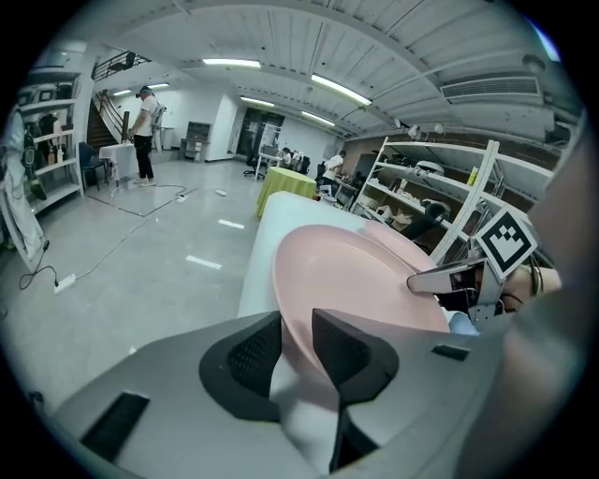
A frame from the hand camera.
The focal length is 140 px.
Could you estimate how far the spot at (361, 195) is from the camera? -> 8.9 ft
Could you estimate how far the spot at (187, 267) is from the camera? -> 3.0 ft
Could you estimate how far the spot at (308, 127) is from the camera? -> 15.9 ft
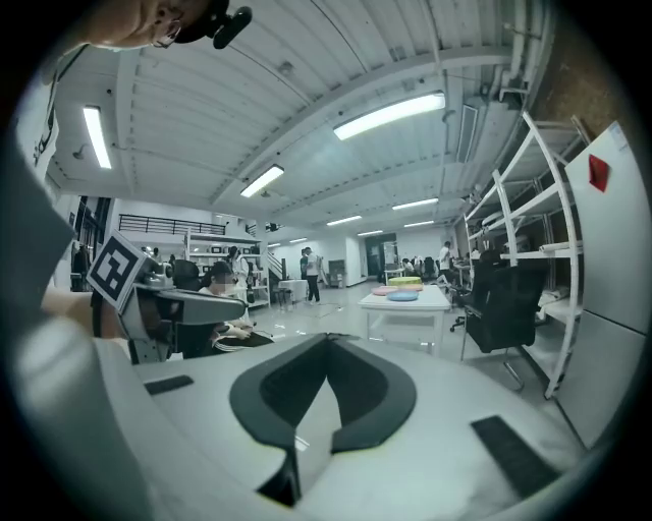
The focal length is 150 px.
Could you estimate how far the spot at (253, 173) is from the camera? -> 8.5 ft
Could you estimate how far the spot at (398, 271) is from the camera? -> 15.9 ft
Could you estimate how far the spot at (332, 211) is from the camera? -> 17.0 ft
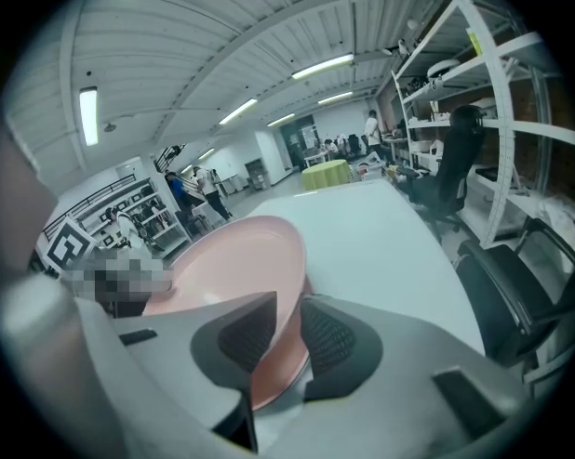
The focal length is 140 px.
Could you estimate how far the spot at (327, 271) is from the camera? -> 0.8 ft
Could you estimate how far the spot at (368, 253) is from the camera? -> 0.8 ft
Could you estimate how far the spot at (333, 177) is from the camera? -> 5.0 ft
